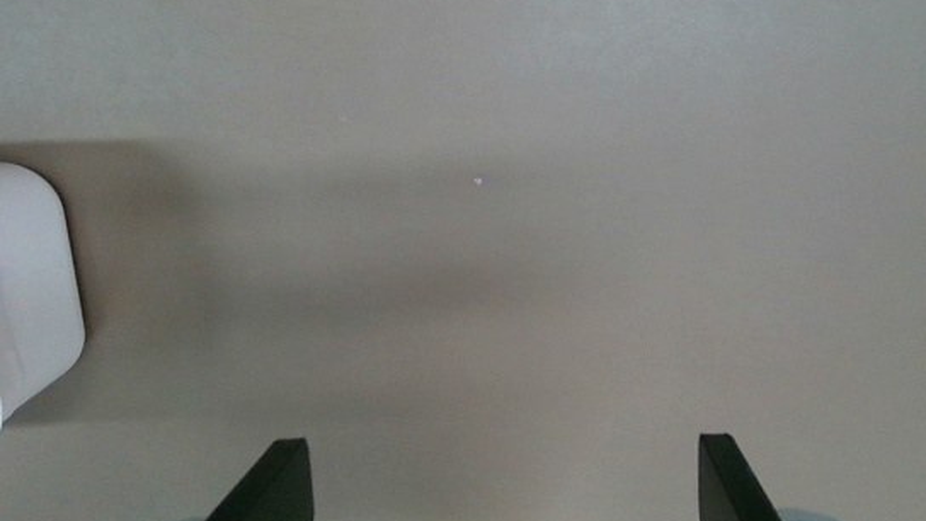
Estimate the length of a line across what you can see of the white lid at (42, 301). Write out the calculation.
Actual size ≈ 17.2 cm
Opposite edges: (42, 179), (42, 389)
Size in pixels = 389 − 179 = 210 px
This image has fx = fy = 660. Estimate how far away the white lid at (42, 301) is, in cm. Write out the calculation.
Distance from the camera = focal length × actual size ÷ size in pixels = 660 × 17.2 ÷ 210 = 54.1 cm
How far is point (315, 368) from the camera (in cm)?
60.2
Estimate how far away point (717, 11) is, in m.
0.540
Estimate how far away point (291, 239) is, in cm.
57.8
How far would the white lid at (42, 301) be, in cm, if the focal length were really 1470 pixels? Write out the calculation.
Distance from the camera = focal length × actual size ÷ size in pixels = 1470 × 17.2 ÷ 210 = 120.4 cm
